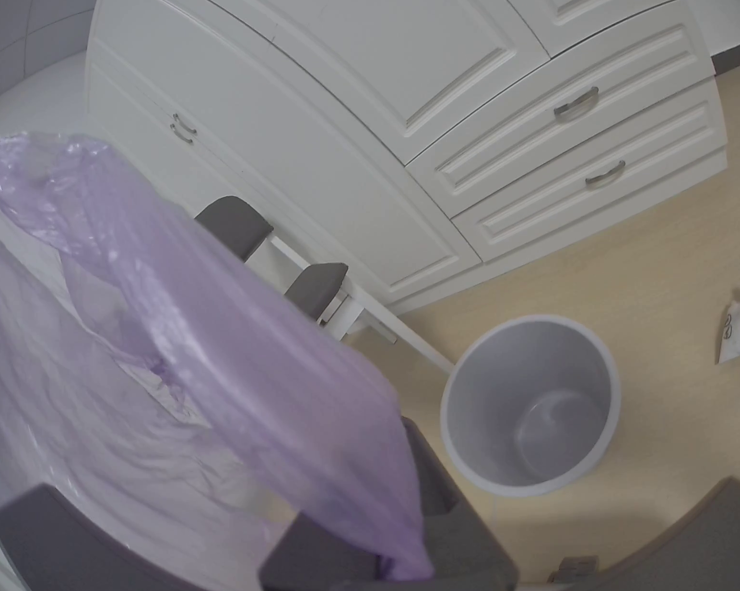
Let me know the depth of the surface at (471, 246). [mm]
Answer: 674
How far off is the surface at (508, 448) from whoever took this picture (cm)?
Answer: 37.3
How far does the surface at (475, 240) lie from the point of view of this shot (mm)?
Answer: 652
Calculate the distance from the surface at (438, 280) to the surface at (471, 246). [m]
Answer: 0.174
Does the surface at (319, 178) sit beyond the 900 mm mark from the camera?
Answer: No
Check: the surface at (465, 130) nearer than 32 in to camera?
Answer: Yes
